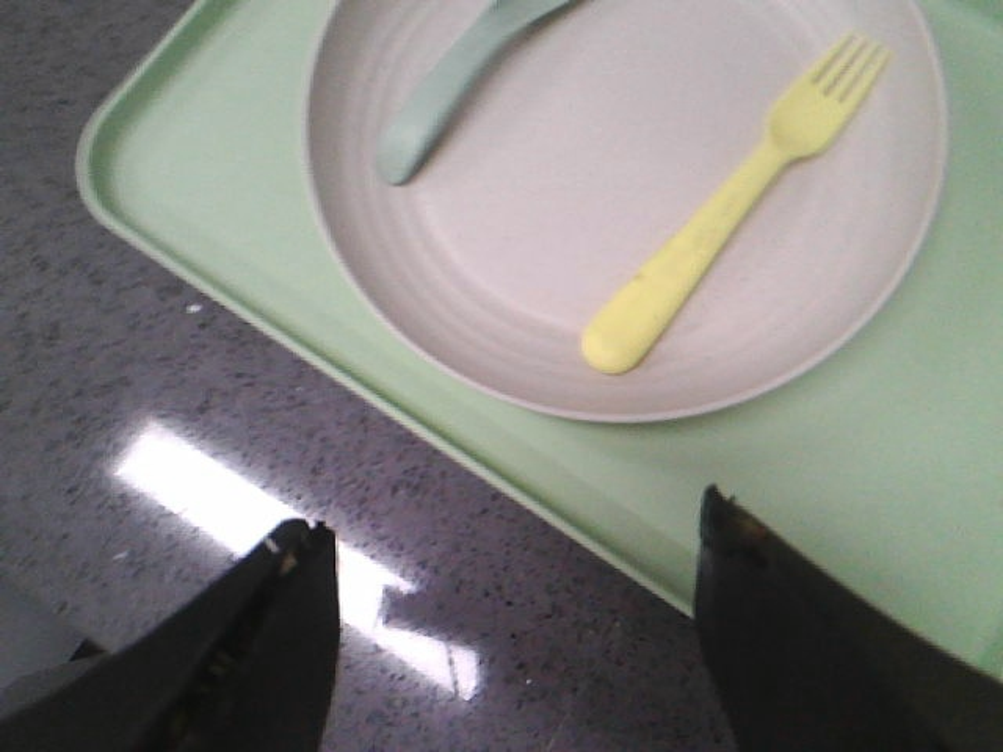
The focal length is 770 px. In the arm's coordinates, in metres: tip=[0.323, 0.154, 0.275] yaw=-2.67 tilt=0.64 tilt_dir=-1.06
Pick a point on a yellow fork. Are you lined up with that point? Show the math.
Yellow fork: at (721, 220)
Spot straight below the gripper: (526, 574)
Error right in the picture ~ 0.076 m
Error up in the picture ~ 0.124 m
Picture right, in the arm's axes = (cos(yaw), sin(yaw)) = (cos(-2.67), sin(-2.67)) = (-0.891, -0.454)
Picture up, in the arm's axes = (-sin(yaw), cos(yaw)) = (0.454, -0.891)
Move = error right * picture right + error up * picture up = 0.076 * (-0.891, -0.454) + 0.124 * (0.454, -0.891) = (-0.011, -0.145) m
Goal = tip + move = (0.323, 0.154) + (-0.011, -0.145) = (0.312, 0.009) m
Distance to move = sqrt((-0.011)**2 + (-0.145)**2) = 0.145 m
Lined up (within 0.02 m)? 0.145 >= 0.02, so no
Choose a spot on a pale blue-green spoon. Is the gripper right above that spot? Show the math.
Pale blue-green spoon: at (447, 86)
Spot straight below the gripper: (526, 574)
Error right in the picture ~ -0.025 m
Error up in the picture ~ 0.176 m
Picture right, in the arm's axes = (cos(yaw), sin(yaw)) = (cos(-2.67), sin(-2.67)) = (-0.891, -0.454)
Picture up, in the arm's axes = (-sin(yaw), cos(yaw)) = (0.454, -0.891)
Move = error right * picture right + error up * picture up = -0.025 * (-0.891, -0.454) + 0.176 * (0.454, -0.891) = (0.102, -0.145) m
Goal = tip + move = (0.323, 0.154) + (0.102, -0.145) = (0.425, 0.009) m
Distance to move = sqrt(0.102**2 + (-0.145)**2) = 0.177 m
Lined up (within 0.02 m)? 0.177 >= 0.02, so no
